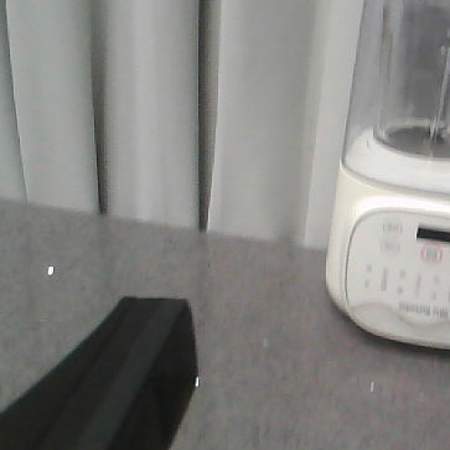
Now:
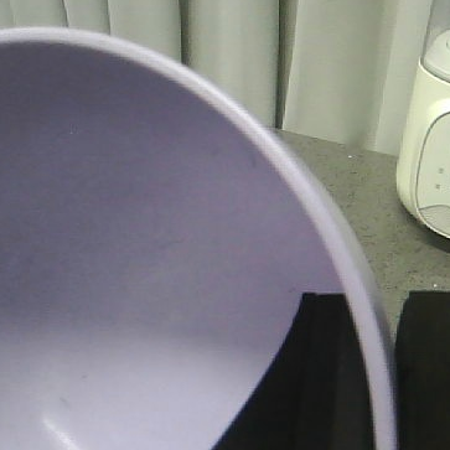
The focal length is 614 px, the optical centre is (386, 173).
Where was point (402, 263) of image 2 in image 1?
[338, 367]
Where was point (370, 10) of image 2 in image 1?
[296, 110]
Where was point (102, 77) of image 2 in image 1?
out of view
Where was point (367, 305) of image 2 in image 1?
moved
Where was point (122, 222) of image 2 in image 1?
out of view
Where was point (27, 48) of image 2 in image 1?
out of view
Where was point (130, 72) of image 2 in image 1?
moved
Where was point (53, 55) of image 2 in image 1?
out of view
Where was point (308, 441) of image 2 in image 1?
on the gripper
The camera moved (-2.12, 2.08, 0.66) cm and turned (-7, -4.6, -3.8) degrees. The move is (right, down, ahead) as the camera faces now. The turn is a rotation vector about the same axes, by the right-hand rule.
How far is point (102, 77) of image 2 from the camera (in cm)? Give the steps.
Same point in image 1: out of view, so can't triangulate
Estimated depth ≈ 11.8 cm
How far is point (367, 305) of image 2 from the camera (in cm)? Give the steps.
Same point in image 1: it moved, so can't triangulate
Estimated depth ≈ 8.9 cm
